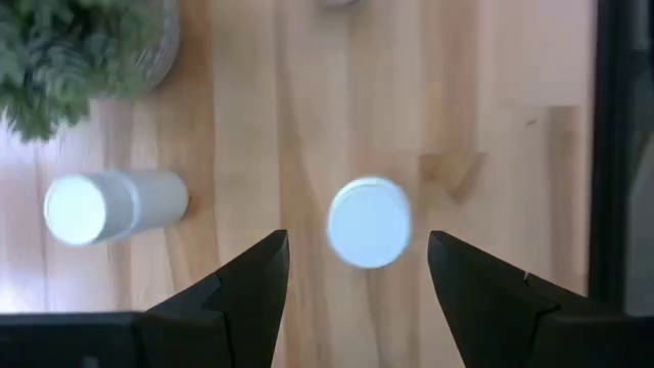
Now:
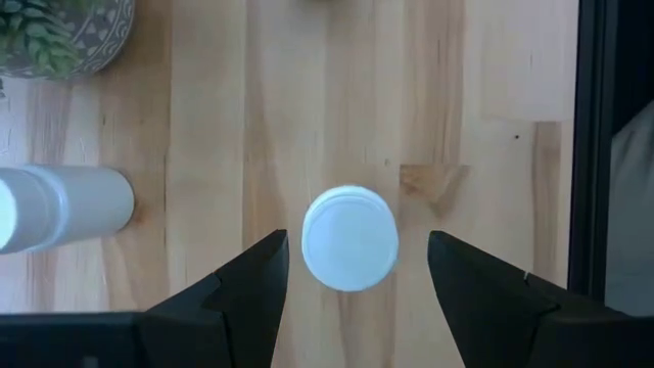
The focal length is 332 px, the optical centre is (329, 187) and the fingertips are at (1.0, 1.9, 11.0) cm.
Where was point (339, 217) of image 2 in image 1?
[359, 205]
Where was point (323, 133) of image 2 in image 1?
[347, 128]
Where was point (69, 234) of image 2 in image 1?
[141, 225]
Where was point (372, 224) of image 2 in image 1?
[388, 211]
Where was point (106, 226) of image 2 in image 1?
[167, 218]
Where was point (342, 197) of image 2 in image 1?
[362, 188]
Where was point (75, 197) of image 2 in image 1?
[144, 196]
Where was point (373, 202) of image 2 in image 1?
[389, 192]
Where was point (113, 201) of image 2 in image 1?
[172, 198]
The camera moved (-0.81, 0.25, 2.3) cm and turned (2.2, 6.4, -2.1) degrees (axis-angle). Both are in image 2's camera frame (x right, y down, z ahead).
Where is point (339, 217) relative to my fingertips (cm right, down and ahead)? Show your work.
Match in image 1: (359, 205)
Lens distortion: small
With the camera's turn undone = (359, 205) rotated by (-2.2, -6.4, 2.1) degrees = (321, 218)
Shift in x = 321 - 339 = -18 px
Pixels from centre = 321 - 329 = -8 px
Depth = (focal length * move right - pixels from centre * move ahead) / shift = (332 * (-0.81) - (-8) * 2.3) / (-18) = (-268.92 - (-18.4)) / (-18) = -250.52 / (-18) = 13.9 cm
Right of the camera = (x - centre x) * depth / focal length = (339 - 329) * 13.9 / 332 = 0.4 cm
Down from the camera = (y - centre y) * depth / focal length = (217 - 187) * 13.9 / 332 = 1.3 cm
From the fingertips = (right, down, depth) - fingertips = (0.4, 1.3, 13.9) - (1.0, 1.9, 11.0) = (-0.6, -0.6, 2.9) cm
Between the fingers? no
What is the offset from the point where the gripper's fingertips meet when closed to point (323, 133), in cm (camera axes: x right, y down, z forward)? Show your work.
Match in image 1: (347, 128)
Lens distortion: small
With the camera's turn undone = (347, 128) rotated by (-2.2, -6.4, 2.1) degrees = (312, 141)
Shift in x = 312 - 323 = -11 px
Pixels from centre = 312 - 329 = -17 px
Depth = (focal length * move right - pixels from centre * move ahead) / shift = (332 * (-0.81) - (-17) * 2.3) / (-11) = (-268.92 - (-39.1)) / (-11) = -229.82 / (-11) = 20.9 cm
Right of the camera = (x - centre x) * depth / focal length = (323 - 329) * 20.9 / 332 = -0.4 cm
Down from the camera = (y - centre y) * depth / focal length = (133 - 187) * 20.9 / 332 = -3.4 cm
From the fingertips = (right, down, depth) - fingertips = (-0.4, -3.4, 20.9) - (1.0, 1.9, 11.0) = (-1.4, -5.3, 9.9) cm
Between the fingers? no
